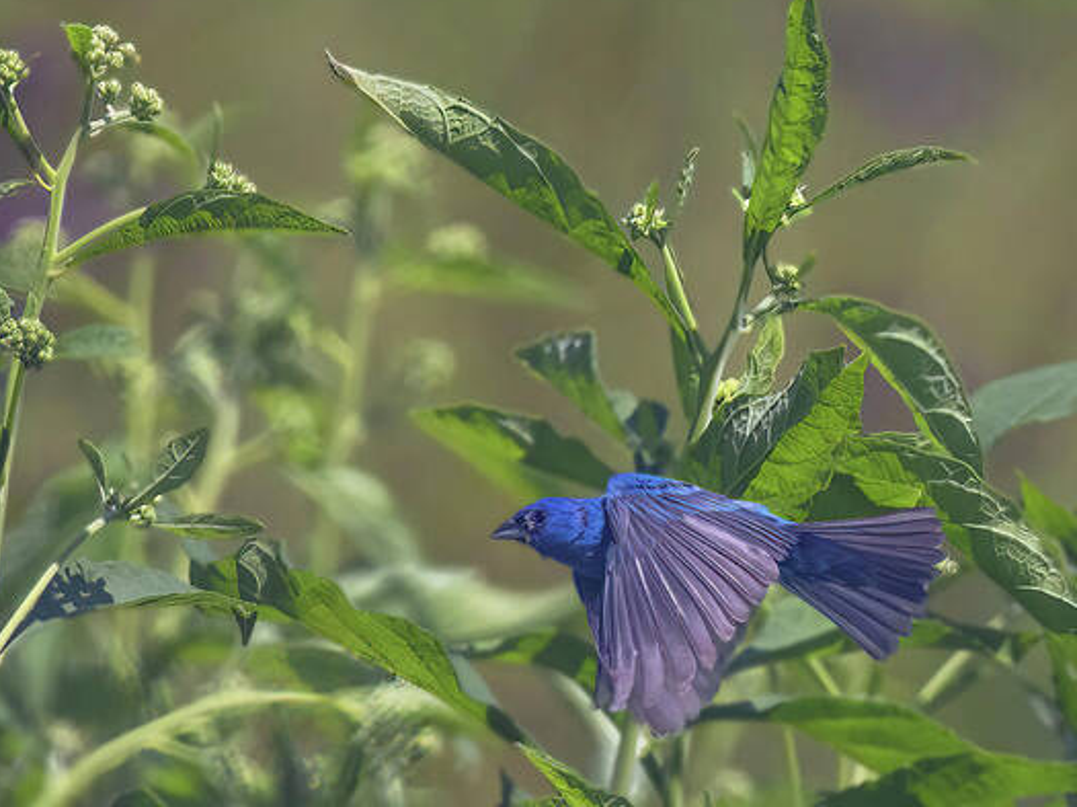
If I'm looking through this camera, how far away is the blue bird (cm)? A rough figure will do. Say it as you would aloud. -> fifty-seven centimetres
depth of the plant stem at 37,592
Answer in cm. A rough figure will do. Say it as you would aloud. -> fifty-nine centimetres
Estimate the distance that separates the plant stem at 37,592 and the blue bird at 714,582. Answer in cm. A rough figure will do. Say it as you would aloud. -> nineteen centimetres
